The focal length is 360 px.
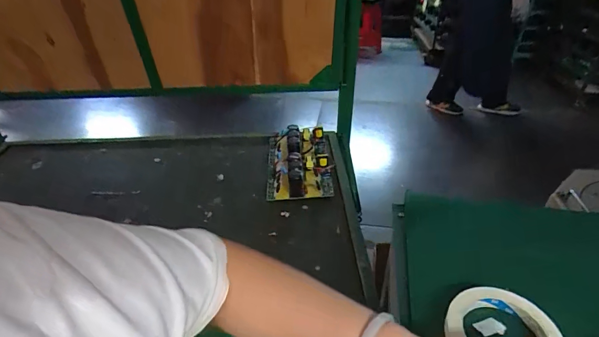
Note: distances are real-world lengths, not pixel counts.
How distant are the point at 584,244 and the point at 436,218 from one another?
0.194m

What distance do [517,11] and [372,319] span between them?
6.324 feet

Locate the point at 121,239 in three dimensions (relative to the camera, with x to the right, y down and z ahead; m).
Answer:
(-0.129, 0.051, 0.261)

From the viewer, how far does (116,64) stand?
2.630 feet

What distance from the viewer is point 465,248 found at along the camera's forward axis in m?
0.522

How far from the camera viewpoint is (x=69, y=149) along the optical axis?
930mm

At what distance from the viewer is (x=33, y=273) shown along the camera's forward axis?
0.191 m

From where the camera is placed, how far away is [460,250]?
1.724 feet

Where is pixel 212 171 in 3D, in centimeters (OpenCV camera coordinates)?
(-20.6, 0.7, 85.0)

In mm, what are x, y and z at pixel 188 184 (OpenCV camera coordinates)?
(-255, 37, 829)

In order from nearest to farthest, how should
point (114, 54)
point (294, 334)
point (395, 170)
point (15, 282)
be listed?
point (15, 282) < point (294, 334) < point (114, 54) < point (395, 170)

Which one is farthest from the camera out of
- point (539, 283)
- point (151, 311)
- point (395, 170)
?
point (395, 170)

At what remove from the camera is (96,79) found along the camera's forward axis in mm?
816

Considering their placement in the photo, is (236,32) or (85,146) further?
(85,146)

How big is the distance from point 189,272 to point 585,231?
1.697 feet

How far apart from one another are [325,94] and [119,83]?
1749 millimetres

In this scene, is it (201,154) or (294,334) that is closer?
(294,334)

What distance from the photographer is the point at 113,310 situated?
22.5 centimetres

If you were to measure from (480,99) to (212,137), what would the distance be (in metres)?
1.803

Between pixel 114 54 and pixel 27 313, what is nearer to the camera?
pixel 27 313

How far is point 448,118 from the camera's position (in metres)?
2.429

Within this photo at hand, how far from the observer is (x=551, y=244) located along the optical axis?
0.496 m

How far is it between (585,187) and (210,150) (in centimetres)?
88.1
